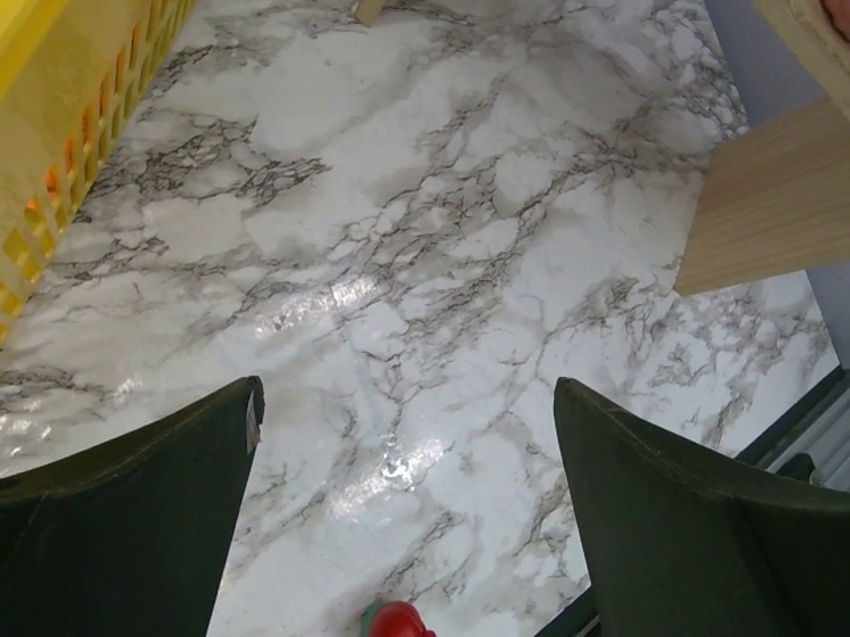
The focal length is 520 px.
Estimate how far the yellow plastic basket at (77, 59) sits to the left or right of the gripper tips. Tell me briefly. For the yellow plastic basket: 10.8 cm to the left.
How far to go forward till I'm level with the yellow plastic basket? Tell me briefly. Around 9.3 cm to go.
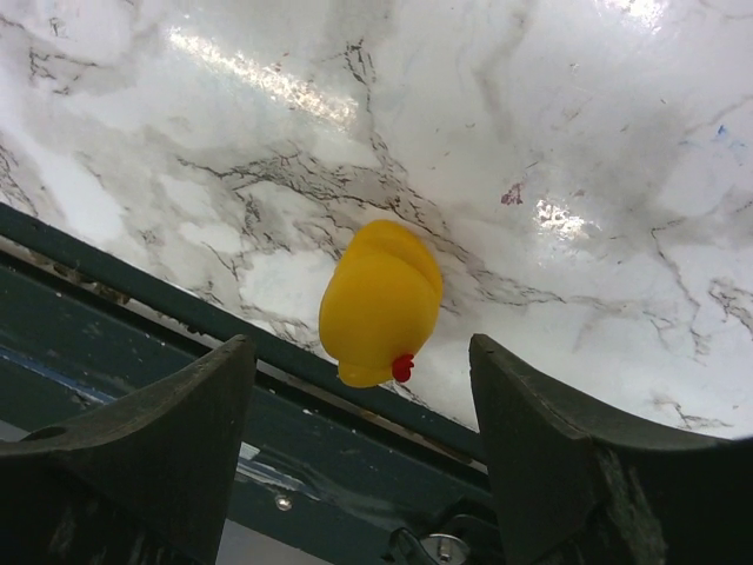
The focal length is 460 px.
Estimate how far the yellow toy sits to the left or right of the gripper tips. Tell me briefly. For the yellow toy: 0.7 cm to the right.
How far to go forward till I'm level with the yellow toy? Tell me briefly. Around 0.9 cm to go.
